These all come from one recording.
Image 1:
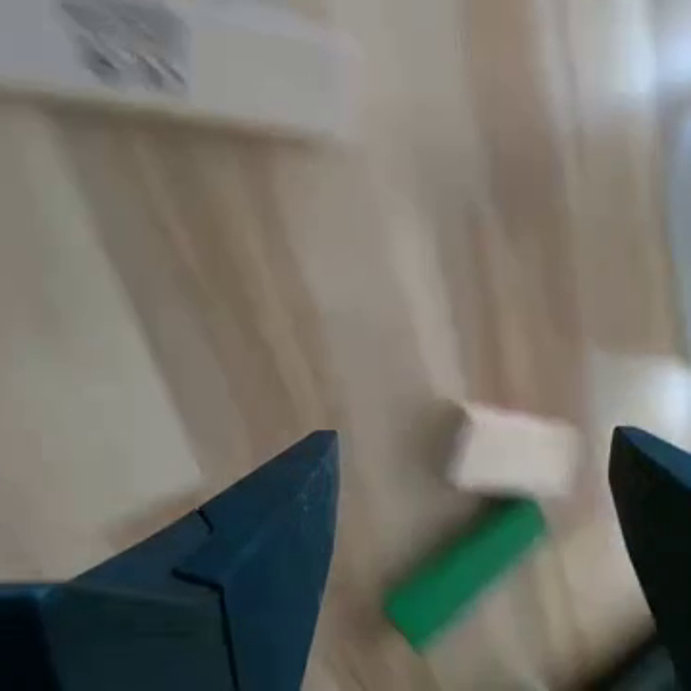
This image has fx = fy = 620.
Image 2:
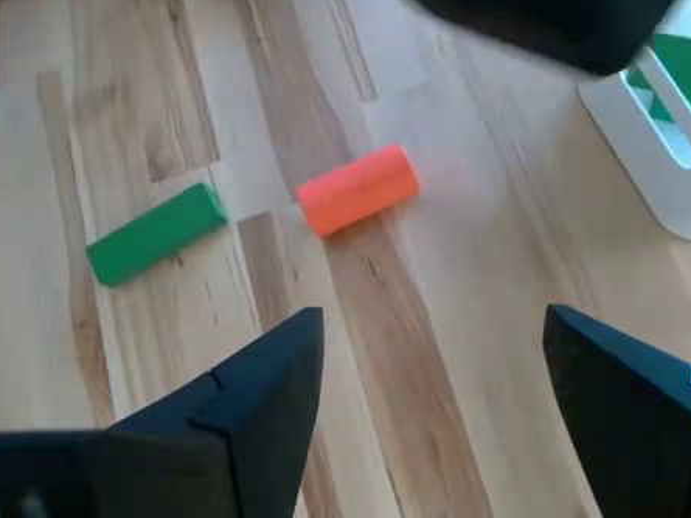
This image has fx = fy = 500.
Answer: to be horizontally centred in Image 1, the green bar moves left.
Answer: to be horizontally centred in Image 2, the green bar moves right.
